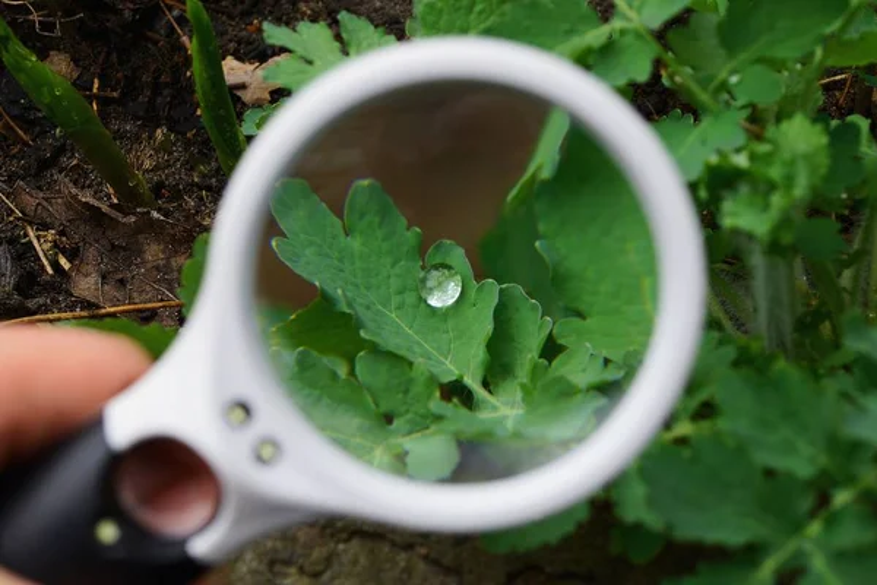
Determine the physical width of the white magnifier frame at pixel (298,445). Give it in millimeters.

83 mm

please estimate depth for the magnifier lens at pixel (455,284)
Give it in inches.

12.8 in

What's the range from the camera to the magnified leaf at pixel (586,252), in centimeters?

30.7 cm

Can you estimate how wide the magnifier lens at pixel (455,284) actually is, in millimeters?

83 mm

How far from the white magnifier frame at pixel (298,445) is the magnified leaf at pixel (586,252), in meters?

0.079 m

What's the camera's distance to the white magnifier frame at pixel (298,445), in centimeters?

26.4 cm

